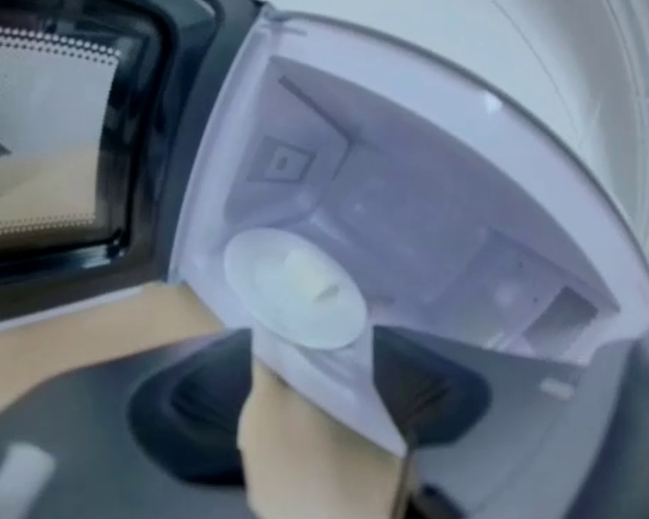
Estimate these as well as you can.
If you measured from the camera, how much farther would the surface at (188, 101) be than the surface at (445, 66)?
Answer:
Relative to the surface at (445, 66), the surface at (188, 101) is further back by 0.026 meters.
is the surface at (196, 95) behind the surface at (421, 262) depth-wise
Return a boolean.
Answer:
false
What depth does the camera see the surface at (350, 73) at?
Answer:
Along the camera's viewing axis, the surface at (350, 73) is 0.081 meters out.
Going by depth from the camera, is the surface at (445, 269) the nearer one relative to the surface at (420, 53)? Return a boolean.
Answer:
false
